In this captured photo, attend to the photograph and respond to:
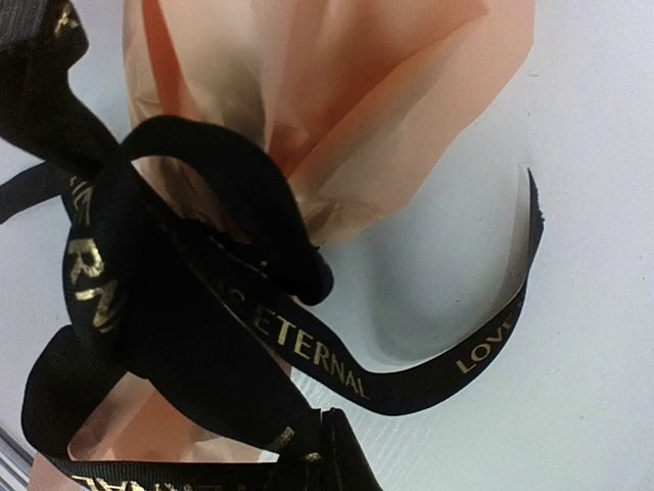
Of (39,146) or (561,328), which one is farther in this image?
(561,328)

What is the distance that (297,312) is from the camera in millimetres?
122

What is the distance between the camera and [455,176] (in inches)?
5.99

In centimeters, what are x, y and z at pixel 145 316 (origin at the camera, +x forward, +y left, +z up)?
(7.9, 4.3, -1.8)

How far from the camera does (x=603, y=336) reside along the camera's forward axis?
0.150m

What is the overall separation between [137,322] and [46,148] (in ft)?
0.175

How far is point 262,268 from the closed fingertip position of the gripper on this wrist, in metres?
0.055

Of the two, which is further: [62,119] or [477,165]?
[477,165]

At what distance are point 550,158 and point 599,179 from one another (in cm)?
3.6

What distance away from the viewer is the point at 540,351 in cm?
15.2

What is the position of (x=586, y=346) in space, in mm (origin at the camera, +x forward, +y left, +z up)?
(151, -147, -55)

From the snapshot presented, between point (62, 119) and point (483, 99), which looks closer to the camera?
point (62, 119)

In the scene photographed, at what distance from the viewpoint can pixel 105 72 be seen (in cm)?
15.8

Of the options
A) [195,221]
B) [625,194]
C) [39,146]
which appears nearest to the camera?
[39,146]

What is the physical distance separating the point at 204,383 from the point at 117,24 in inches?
8.07

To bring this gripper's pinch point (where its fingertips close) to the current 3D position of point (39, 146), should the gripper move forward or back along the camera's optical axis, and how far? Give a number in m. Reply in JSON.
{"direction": "back", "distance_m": 0.023}

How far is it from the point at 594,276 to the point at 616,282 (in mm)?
20

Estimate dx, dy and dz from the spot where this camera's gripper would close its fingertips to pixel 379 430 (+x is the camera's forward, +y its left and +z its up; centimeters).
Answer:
(6.4, -2.8, -4.0)

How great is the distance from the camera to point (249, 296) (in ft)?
0.378

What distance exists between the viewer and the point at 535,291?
152 millimetres

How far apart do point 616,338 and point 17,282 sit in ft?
1.200

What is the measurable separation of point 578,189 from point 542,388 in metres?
0.107

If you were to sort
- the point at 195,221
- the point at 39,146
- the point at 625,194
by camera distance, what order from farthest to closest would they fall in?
the point at 625,194 > the point at 195,221 > the point at 39,146

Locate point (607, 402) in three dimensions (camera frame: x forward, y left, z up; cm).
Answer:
(15.1, -17.7, -9.6)

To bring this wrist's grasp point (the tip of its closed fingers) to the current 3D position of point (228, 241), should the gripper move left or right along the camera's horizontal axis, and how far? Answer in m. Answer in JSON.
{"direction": "left", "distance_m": 0.033}

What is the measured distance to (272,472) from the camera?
6.3 cm

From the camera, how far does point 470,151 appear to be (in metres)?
0.151
